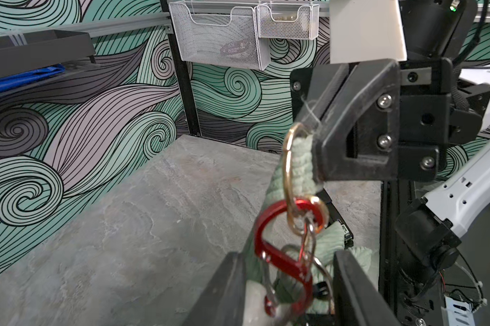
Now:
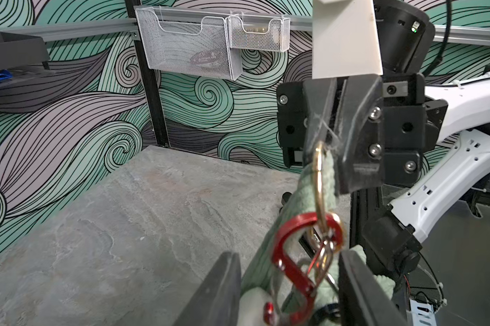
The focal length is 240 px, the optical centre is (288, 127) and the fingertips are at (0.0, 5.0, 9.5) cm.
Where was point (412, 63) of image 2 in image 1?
[450, 45]
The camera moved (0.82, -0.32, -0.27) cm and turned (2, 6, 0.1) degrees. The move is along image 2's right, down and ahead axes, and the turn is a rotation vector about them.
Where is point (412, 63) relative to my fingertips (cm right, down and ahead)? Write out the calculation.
In image 1: (450, 45)
Lens distortion: small
Without the rotation = (450, 45) rotated by (-2, -6, -0.1) degrees = (414, 59)
Parallax in y = 59 − 63 = -4 px, too small to triangulate
Estimated depth ≈ 22.5 cm
Right of the camera ≈ 11.7 cm
Down from the camera ≈ -5.7 cm
From the fingertips = (right, down, depth) − fingertips = (11.7, -5.7, 22.5) − (0.0, 5.0, 9.5) = (11.7, -10.7, 13.0) cm
Is that point where the fingertips would close? no
